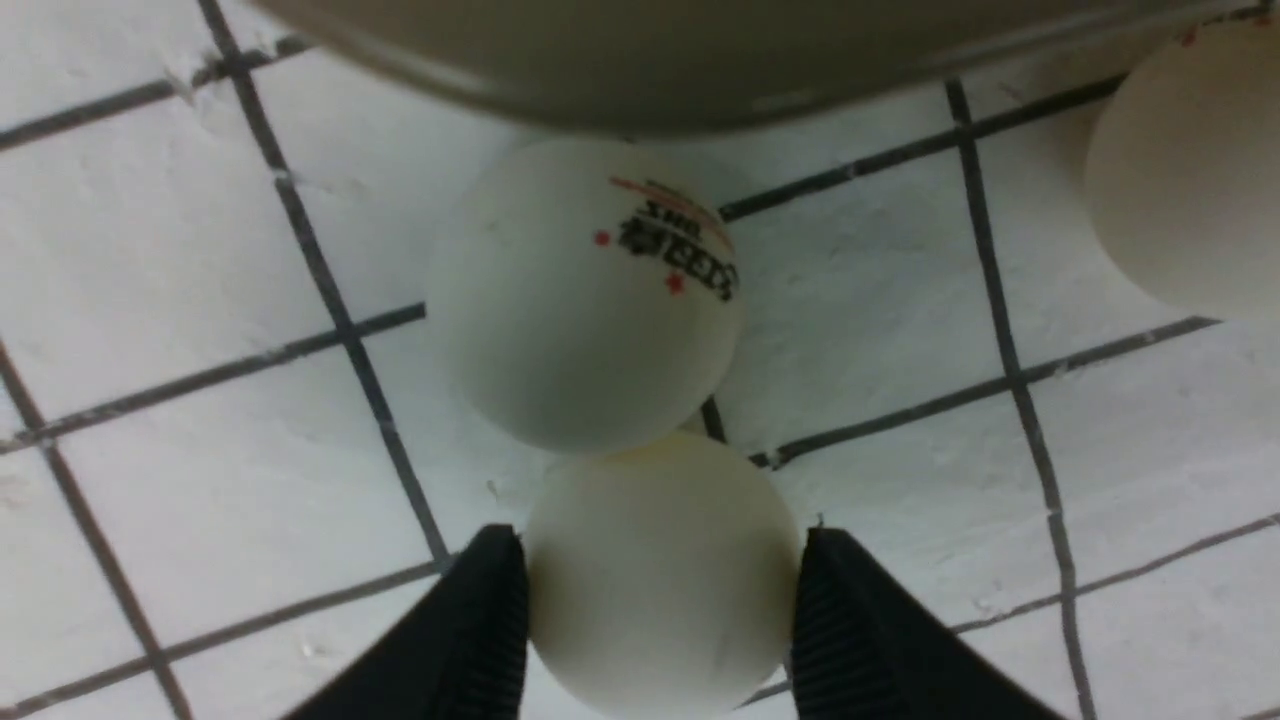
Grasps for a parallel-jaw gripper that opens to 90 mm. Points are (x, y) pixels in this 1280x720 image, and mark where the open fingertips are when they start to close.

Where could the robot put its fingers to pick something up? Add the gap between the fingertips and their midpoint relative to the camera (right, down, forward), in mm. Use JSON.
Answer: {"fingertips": [[365, 277], [800, 279]], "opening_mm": 59, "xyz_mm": [-8, -13, 122]}

